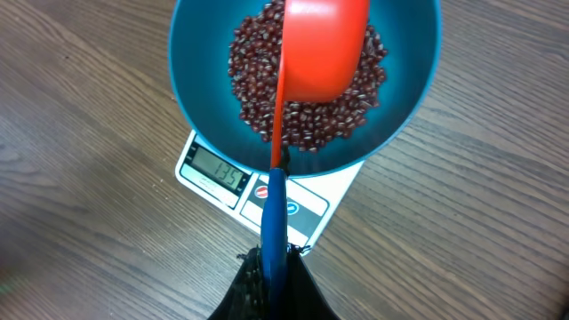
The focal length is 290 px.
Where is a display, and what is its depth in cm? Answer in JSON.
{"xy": [220, 170], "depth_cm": 27.4}
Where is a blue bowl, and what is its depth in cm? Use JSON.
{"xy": [405, 19], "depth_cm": 18.6}
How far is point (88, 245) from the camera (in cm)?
32.3
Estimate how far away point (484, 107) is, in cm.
24.2
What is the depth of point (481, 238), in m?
0.24
